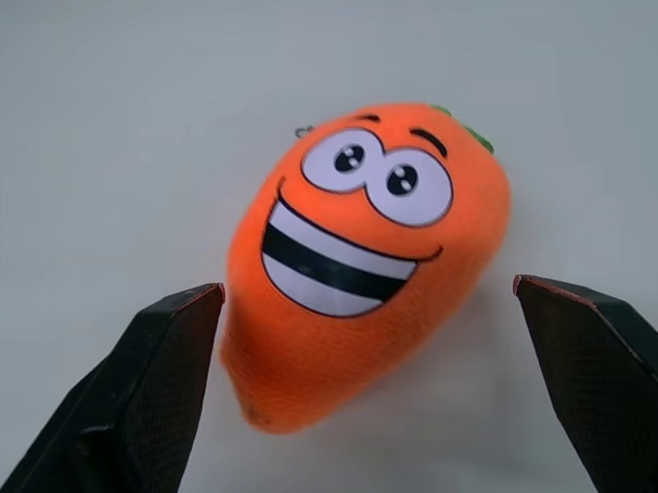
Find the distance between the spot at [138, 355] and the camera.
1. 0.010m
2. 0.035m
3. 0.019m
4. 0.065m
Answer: 4. 0.065m
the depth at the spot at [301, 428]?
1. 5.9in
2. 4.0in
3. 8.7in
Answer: 2. 4.0in
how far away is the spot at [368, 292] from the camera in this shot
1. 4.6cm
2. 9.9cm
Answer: 2. 9.9cm
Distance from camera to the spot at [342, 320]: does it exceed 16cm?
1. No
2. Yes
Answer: 1. No
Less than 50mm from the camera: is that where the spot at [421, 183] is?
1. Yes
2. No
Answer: 2. No
